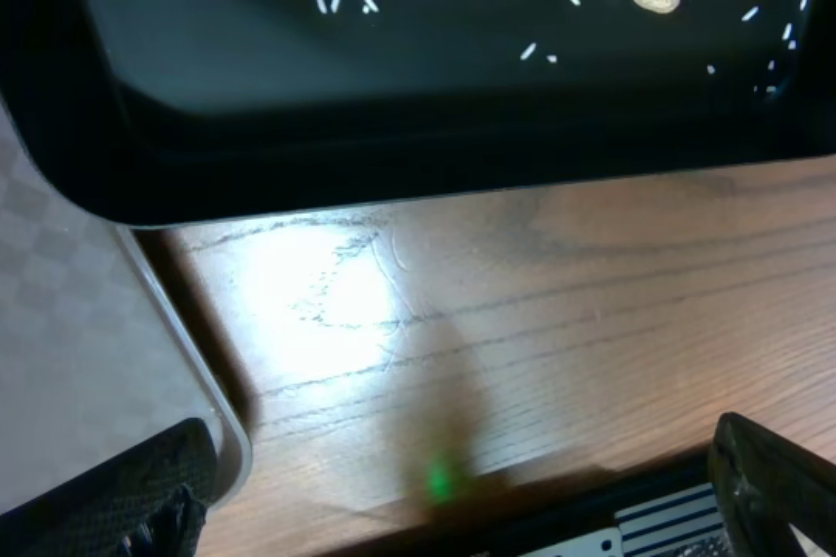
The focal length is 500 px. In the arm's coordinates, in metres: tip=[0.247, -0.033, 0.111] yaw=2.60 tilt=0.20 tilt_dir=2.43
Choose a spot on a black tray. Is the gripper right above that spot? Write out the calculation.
Black tray: at (206, 109)
Going straight down, the gripper lands at: (394, 226)
Offset right in the image ≈ -0.062 m
Offset up in the image ≈ 0.049 m
Image right, in the arm's axes = (cos(yaw), sin(yaw)) = (cos(2.60), sin(2.60)) = (-0.857, 0.516)
Image up, in the arm's axes = (-sin(yaw), cos(yaw)) = (-0.516, -0.857)
Move = offset right * image right + offset up * image up = -0.062 * (-0.857, 0.516) + 0.049 * (-0.516, -0.857) = (0.028, -0.074) m
New position = tip + move = (0.247, -0.033) + (0.028, -0.074) = (0.275, -0.107) m
Distance to move = sqrt(0.028^2 + (-0.074)^2) = 0.079 m
Lined up (within 0.02 m)? 0.079 >= 0.02, so no
